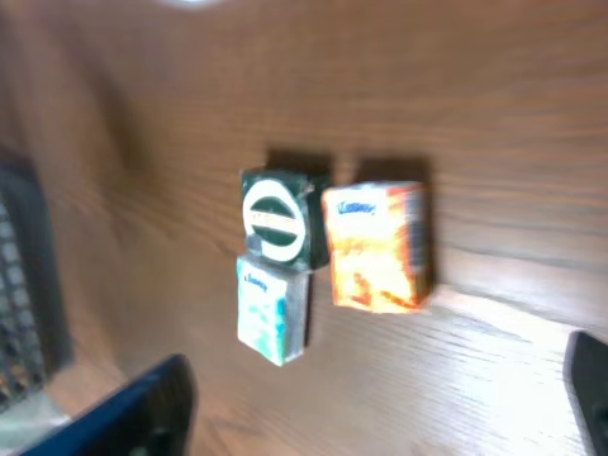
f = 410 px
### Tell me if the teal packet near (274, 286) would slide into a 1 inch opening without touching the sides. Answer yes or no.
no

